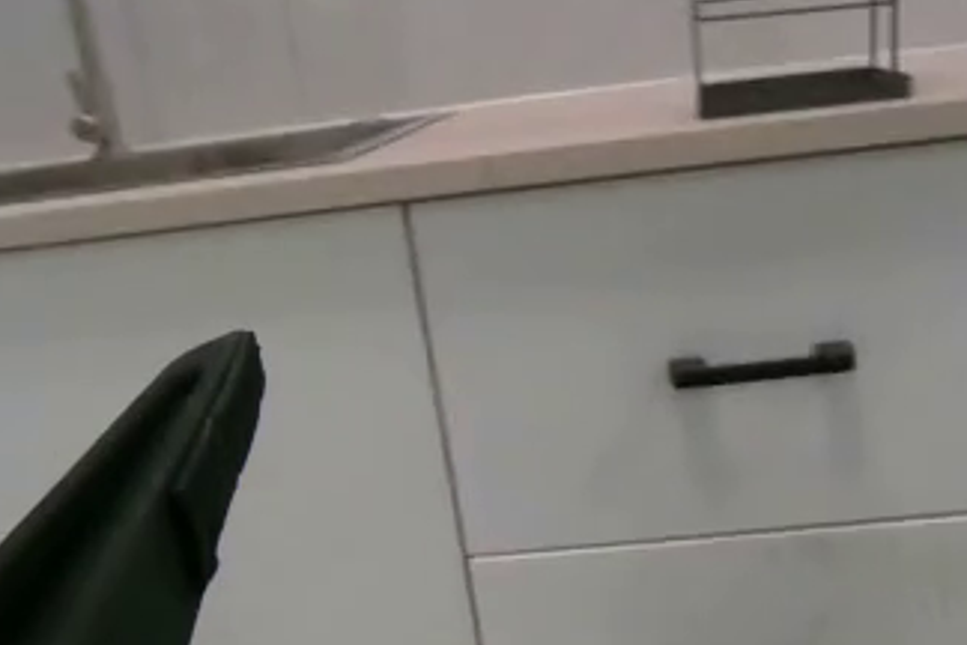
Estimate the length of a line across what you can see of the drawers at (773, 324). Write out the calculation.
True size ≈ 20.7 cm
Opposite edges: (758, 172), (794, 525)
Size in the image = √((794 − 758)² + (525 − 172)²) = 355 px
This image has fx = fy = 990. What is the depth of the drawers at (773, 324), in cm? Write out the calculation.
Distance = focal length × true size / size in the image = 990 × 20.7 / 355 = 57.7 cm
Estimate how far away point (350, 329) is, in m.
0.56
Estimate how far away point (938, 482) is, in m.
0.58
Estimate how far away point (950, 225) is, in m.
0.53
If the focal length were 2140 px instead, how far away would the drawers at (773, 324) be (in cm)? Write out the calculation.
Distance = focal length × true size / size in the image = 2140 × 20.7 / 355 = 124.8 cm
